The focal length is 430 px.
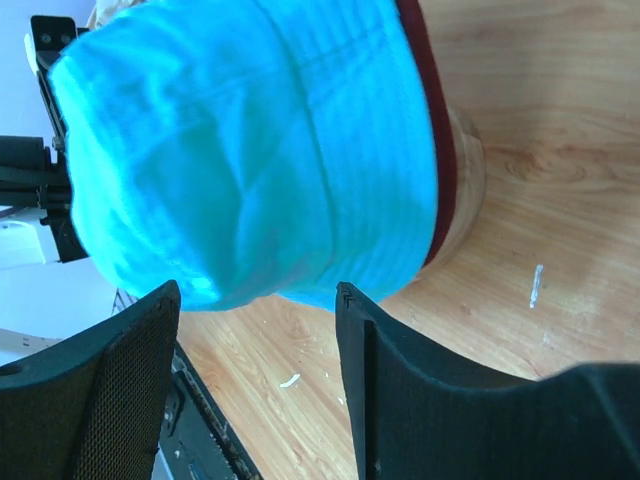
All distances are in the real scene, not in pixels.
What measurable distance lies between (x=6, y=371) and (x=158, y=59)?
13.8 cm

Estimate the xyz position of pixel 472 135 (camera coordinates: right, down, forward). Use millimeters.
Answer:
(101, -70, 299)

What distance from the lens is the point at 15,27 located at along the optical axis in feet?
2.097

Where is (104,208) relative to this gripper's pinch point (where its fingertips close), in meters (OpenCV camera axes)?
(-0.075, -0.033, 0.035)

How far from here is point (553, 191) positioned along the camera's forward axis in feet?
0.872

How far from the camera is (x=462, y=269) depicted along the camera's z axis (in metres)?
0.303

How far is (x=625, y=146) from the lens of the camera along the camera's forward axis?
24.2 centimetres

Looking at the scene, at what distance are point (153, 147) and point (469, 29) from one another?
26.1cm

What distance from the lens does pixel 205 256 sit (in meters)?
0.177

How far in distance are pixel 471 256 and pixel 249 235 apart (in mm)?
175

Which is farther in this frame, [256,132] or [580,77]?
[580,77]

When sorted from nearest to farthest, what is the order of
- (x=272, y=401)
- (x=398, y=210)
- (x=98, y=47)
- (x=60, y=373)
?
1. (x=60, y=373)
2. (x=98, y=47)
3. (x=398, y=210)
4. (x=272, y=401)

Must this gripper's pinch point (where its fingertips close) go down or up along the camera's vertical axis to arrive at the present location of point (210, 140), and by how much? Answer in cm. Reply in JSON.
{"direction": "up", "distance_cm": 5.9}

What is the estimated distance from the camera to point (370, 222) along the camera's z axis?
0.208m

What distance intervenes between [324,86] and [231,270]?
8.8 centimetres

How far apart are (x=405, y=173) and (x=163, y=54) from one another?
0.115 m

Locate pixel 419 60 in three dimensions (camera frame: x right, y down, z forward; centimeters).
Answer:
(4.1, -7.6, 18.5)

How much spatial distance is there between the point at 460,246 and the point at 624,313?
0.320 feet

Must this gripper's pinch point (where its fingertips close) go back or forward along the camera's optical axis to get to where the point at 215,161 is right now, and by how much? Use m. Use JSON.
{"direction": "forward", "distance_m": 0.025}

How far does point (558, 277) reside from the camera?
25.8cm

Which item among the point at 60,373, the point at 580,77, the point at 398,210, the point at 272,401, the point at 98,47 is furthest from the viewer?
the point at 272,401

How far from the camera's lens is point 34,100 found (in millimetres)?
687

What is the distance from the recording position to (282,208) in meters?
0.189

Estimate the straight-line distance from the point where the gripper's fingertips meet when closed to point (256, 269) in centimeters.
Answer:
4.4

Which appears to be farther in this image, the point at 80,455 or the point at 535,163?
the point at 535,163

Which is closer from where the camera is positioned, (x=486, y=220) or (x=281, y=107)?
(x=281, y=107)

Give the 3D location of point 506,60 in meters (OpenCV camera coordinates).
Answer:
(0.122, -0.119, 0.296)
